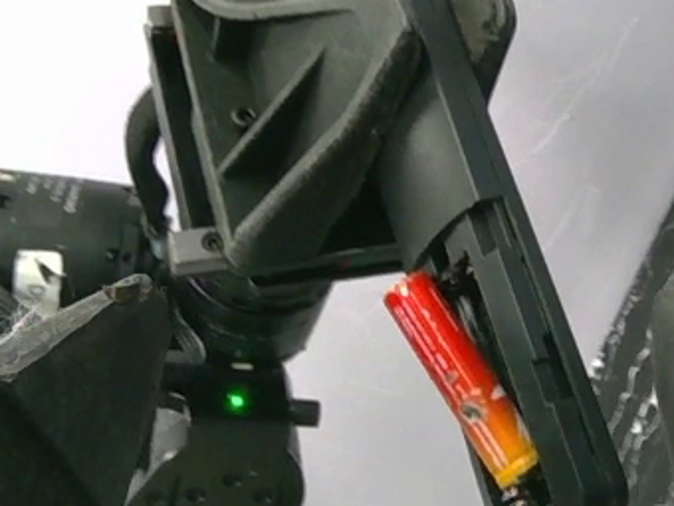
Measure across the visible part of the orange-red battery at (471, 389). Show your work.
True size ≈ 4.2 cm
Edges: (404, 280), (523, 475)
Size in pixels = √((523 - 404)² + (475 - 280)²) = 228 px
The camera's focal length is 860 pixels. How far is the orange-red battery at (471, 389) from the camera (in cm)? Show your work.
Distance from the camera = focal length × true size / size in pixels = 860 × 4.2 / 228 = 15.8 cm
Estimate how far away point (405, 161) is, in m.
0.171
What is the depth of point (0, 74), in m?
0.620
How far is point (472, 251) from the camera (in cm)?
15.4
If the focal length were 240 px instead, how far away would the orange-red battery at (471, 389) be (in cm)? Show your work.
Distance from the camera = focal length × true size / size in pixels = 240 × 4.2 / 228 = 4.4 cm
